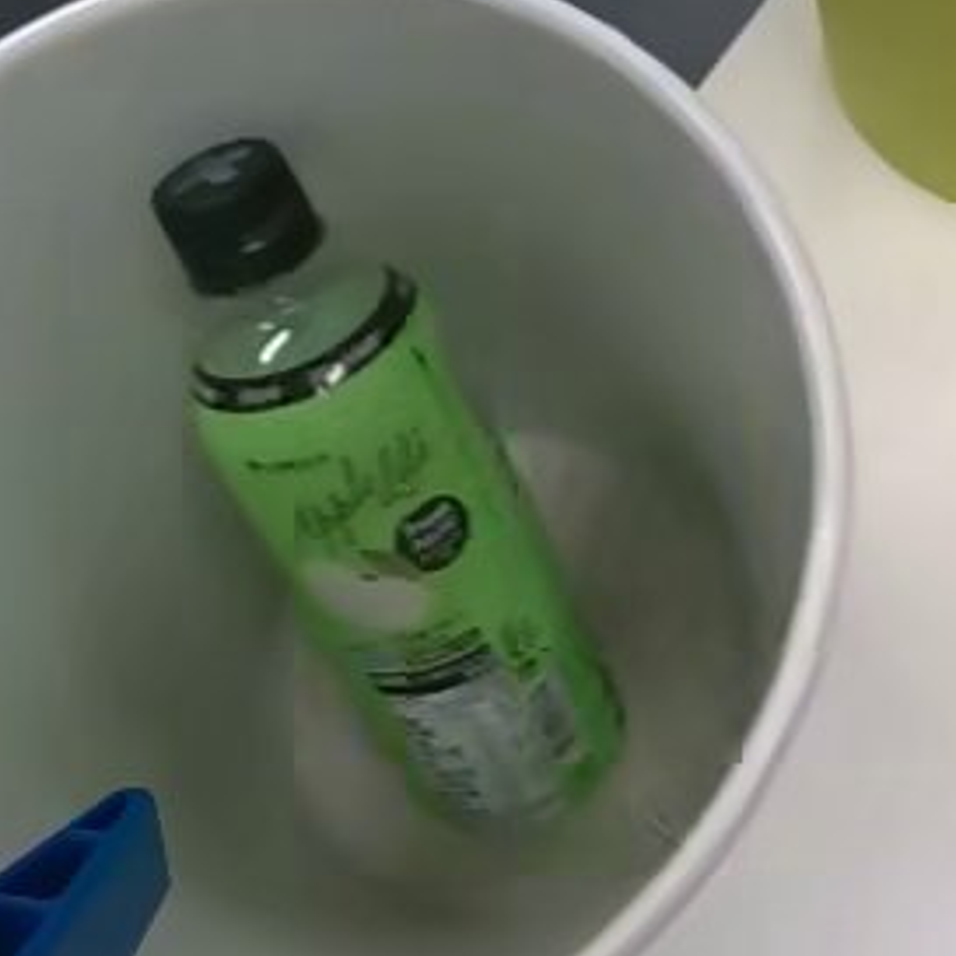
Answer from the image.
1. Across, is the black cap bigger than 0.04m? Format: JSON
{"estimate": false}
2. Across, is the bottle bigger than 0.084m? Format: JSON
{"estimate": false}
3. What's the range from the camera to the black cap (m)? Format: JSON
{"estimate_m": 0.289}
